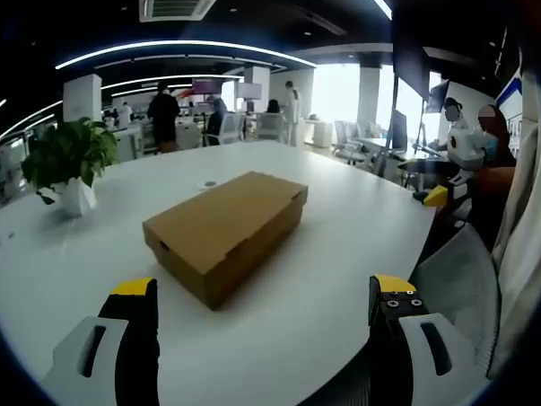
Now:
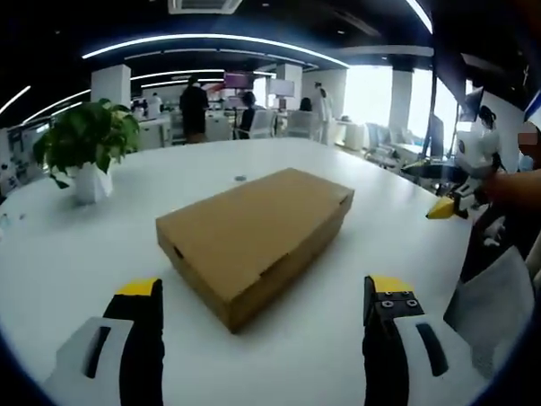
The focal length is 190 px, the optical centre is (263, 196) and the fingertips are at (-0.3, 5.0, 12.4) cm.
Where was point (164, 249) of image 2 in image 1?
[151, 246]
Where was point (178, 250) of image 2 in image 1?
[164, 243]
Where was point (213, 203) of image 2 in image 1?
[190, 205]
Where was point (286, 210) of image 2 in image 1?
[247, 207]
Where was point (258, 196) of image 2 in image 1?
[225, 197]
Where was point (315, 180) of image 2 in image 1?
[273, 180]
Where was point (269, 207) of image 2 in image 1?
[233, 205]
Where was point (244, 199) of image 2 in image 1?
[213, 201]
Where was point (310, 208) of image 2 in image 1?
[267, 204]
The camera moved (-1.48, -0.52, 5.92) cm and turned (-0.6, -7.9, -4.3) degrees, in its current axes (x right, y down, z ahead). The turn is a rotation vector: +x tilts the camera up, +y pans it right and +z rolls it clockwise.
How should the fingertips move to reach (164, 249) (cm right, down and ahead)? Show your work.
Same point in image 1: (151, 246)
Lens distortion: too large to triangulate
Depth: about 21.8 cm
Right of the camera: about -13.0 cm
Down from the camera: about 7.0 cm
Offset = (right, down, depth) - fingertips = (-13.0, 7.0, 21.8) - (-0.3, 5.0, 12.4) = (-12.7, 2.0, 9.4) cm
Between the fingers? no
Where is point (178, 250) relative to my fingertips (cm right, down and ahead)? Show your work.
Same point in image 1: (164, 243)
Lens distortion: noticeable, but triangulation still works here
Without the rotation = (164, 243) rotated by (0.6, 7.9, 4.3) degrees = (193, 232)
Disparity in y = 232 - 250 = -18 px
Pixels from centre = 232 - 196 = 36 px
Depth = (focal length * move down - pixels from centre * move ahead) / disparity = (190 * (-0.52) - 36 * 5.92) / (-18) = (-98.8 - 213.12) / (-18) = -311.92 / (-18) = 17.3 cm
Right of the camera: about -8.5 cm
Down from the camera: about 5.5 cm
Offset = (right, down, depth) - fingertips = (-8.5, 5.5, 17.3) - (-0.3, 5.0, 12.4) = (-8.2, 0.5, 4.9) cm
Between the fingers? no
